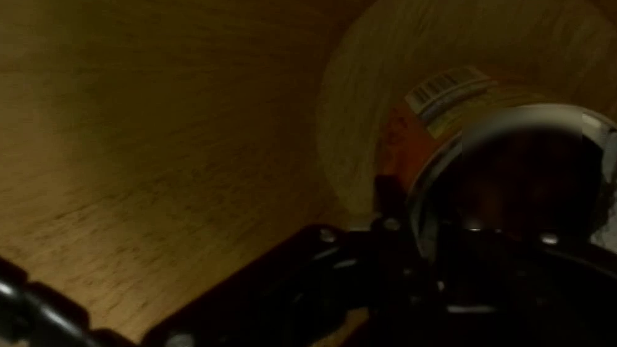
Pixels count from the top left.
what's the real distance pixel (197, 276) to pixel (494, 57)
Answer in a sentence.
From pixel (197, 276) to pixel (494, 57) it is 0.165 m.
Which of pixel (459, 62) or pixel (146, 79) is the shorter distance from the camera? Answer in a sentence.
Of pixel (459, 62) and pixel (146, 79), the shallower in depth is pixel (146, 79).
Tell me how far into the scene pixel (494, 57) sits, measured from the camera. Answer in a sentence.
The camera is separated from pixel (494, 57) by 0.210 m.
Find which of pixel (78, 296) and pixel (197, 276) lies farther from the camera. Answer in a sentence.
Of the two, pixel (78, 296) and pixel (197, 276), the farther is pixel (197, 276).
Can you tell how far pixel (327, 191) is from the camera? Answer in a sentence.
Relative to the camera, pixel (327, 191) sits at a depth of 0.245 m.
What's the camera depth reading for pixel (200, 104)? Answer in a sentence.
In this image, the depth of pixel (200, 104) is roughly 0.178 m.
